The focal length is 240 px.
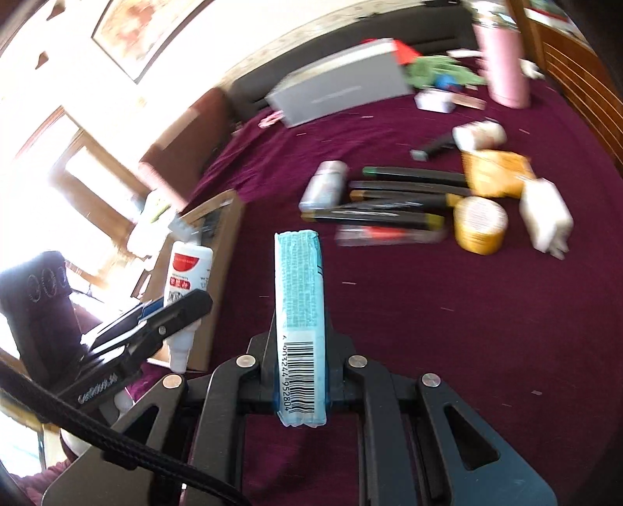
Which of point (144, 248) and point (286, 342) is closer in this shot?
point (286, 342)

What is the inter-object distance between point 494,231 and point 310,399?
7.03 inches

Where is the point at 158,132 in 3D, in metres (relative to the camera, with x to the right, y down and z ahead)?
(-1.548, -1.354, 2.039)

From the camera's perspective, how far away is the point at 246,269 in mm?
319

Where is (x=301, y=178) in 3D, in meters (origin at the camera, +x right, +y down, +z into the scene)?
(0.003, -0.122, 0.364)

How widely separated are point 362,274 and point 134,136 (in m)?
3.108

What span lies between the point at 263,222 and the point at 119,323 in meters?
0.254

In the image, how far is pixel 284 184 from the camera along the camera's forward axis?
0.383m

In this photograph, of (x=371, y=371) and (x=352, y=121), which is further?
(x=352, y=121)

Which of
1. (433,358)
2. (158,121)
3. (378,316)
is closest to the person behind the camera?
(433,358)

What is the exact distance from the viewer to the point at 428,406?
5.2cm

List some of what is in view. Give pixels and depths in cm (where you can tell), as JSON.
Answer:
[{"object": "white pack", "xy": [545, 218]}, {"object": "maroon cloth", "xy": [389, 311], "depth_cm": 19.2}, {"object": "thin light-blue packet", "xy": [300, 304], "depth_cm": 8.2}, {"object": "yellow round tub", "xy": [481, 226], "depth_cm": 14.9}, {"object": "pink tumbler", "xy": [504, 62]}, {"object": "grey box", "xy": [343, 86], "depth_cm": 37.3}]

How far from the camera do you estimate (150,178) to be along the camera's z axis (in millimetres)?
1228

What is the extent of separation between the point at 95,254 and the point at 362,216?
331.1 centimetres

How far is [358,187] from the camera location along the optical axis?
0.270 meters

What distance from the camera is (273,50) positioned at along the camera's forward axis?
1.214 m

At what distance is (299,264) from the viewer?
0.088 m

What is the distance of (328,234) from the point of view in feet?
0.901
